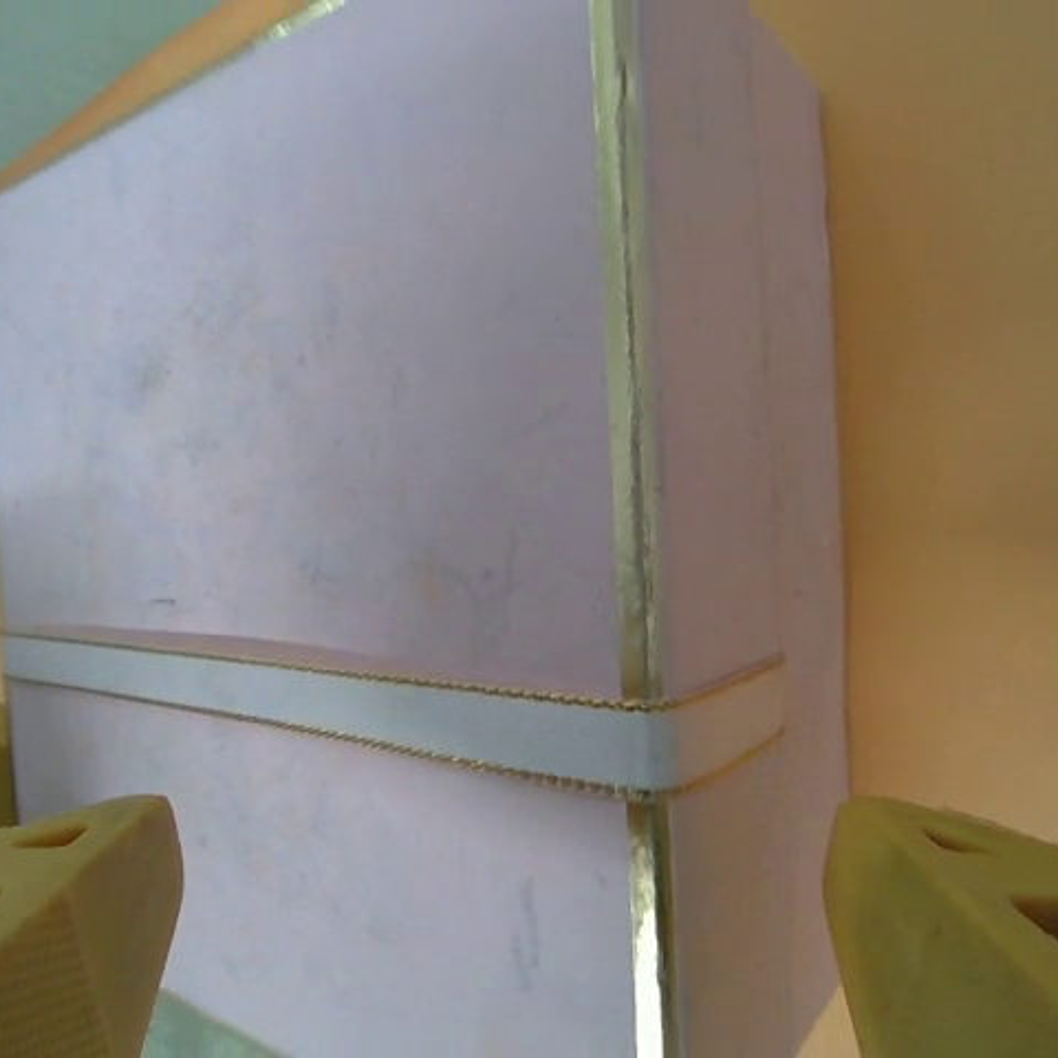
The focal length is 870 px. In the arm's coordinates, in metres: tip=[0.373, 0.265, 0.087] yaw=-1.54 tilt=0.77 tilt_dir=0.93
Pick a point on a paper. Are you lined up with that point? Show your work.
Paper: pixel (1010, 441)
Spot straight below the gripper: (521, 828)
Offset right in the picture ≈ 0.038 m
Offset up in the picture ≈ 0.045 m
Picture right, in the arm's axes = (cos(yaw), sin(yaw)) = (cos(-1.54), sin(-1.54)) = (0.031, -1.000)
Picture up, in the arm's axes = (-sin(yaw), cos(yaw)) = (1.000, 0.031)
Move = offset right * picture right + offset up * picture up = 0.038 * (0.031, -1.000) + 0.045 * (1.000, 0.031) = (0.046, -0.037) m
Target = tip + move = (0.373, 0.265) + (0.046, -0.037) = (0.419, 0.228) m
Distance to move = sqrt(0.046^2 + (-0.037)^2) = 0.059 m
Lined up (within 0.02 m)? 0.059 >= 0.02, so no
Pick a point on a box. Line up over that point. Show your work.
Box: pixel (327, 419)
Spot straight below the gripper: (521, 828)
Offset right in the picture ≈ -0.030 m
Offset up in the picture ≈ 0.047 m
Picture right, in the arm's axes = (cos(yaw), sin(yaw)) = (cos(-1.54), sin(-1.54)) = (0.031, -1.000)
Picture up, in the arm's axes = (-sin(yaw), cos(yaw)) = (1.000, 0.031)
Move = offset right * picture right + offset up * picture up = -0.030 * (0.031, -1.000) + 0.047 * (1.000, 0.031) = (0.046, 0.031) m
Target = tip + move = (0.373, 0.265) + (0.046, 0.031) = (0.419, 0.296) m
Distance to move = sqrt(0.046^2 + 0.031^2) = 0.055 m
Lined up before moving (within 0.02 m)? 0.055 >= 0.02, so no
